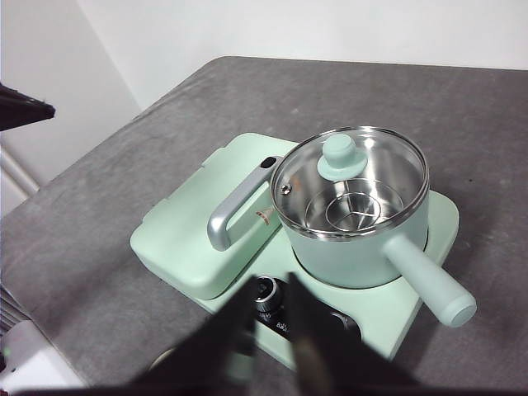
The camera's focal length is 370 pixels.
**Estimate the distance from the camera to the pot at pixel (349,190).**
Approximately 40.7 cm.

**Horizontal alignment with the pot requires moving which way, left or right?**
The pot? right.

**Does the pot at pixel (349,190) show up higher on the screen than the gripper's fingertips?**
Yes.

